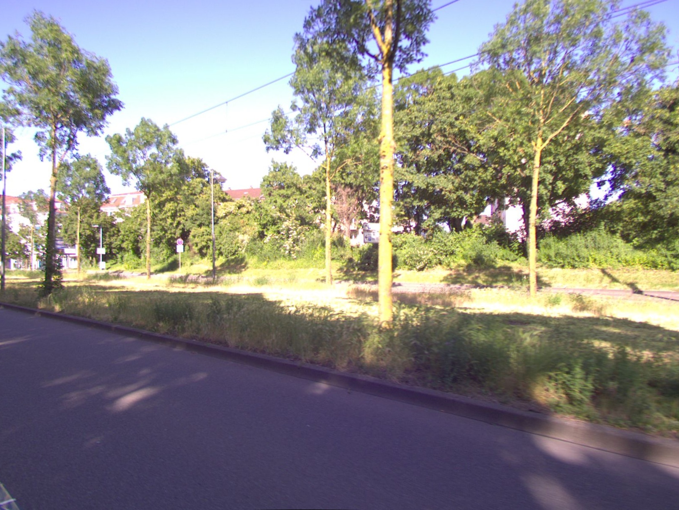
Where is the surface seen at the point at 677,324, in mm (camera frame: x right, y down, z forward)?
(6698, 1337, 8956)

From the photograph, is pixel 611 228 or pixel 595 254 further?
pixel 611 228

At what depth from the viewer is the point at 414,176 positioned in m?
29.2

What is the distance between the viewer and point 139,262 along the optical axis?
53790mm

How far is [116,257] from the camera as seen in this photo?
2324 inches

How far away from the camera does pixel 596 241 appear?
2292 centimetres

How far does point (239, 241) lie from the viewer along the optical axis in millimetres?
40340

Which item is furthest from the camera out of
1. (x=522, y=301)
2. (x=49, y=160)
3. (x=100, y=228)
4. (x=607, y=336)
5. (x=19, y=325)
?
(x=100, y=228)

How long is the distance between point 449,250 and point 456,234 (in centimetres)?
180

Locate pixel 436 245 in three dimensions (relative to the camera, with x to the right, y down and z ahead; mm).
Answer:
(6169, -596, 27795)

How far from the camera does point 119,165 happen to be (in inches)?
990

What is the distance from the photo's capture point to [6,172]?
1943 cm

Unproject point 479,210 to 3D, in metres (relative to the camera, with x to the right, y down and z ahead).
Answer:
(9.27, -2.92, 29.03)

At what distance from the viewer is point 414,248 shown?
27.9 m

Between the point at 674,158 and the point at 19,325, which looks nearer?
the point at 19,325

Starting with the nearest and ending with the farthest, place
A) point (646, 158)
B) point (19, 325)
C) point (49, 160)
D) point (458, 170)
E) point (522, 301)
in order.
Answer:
point (19, 325), point (522, 301), point (49, 160), point (646, 158), point (458, 170)

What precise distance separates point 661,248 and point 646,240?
143cm

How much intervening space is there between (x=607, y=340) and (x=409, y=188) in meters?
26.0

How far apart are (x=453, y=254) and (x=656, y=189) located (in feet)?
33.5

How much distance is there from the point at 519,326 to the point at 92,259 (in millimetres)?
71948

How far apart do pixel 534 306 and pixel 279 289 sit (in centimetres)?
995

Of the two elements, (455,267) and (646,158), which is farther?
(455,267)

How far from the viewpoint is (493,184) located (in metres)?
28.3
